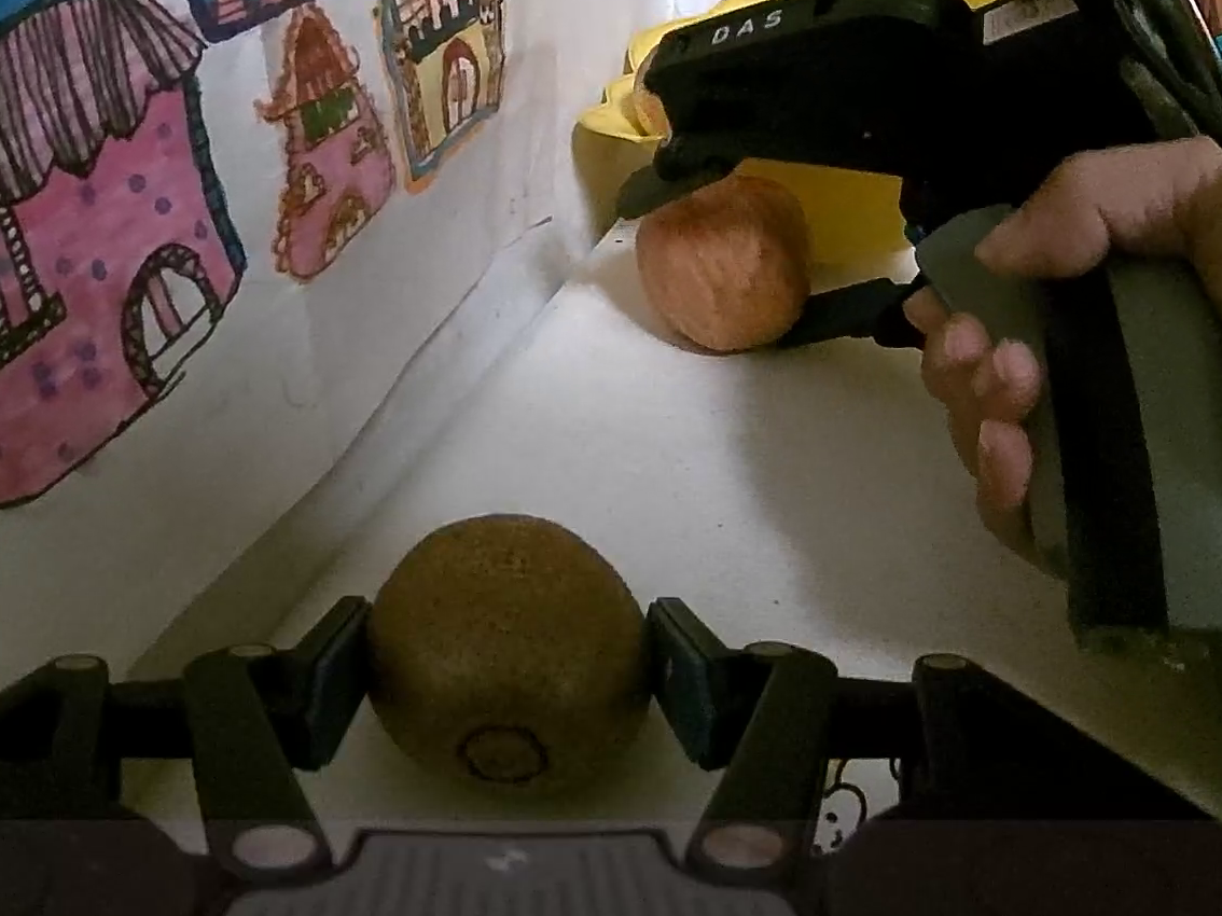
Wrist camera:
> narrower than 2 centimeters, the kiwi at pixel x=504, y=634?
no
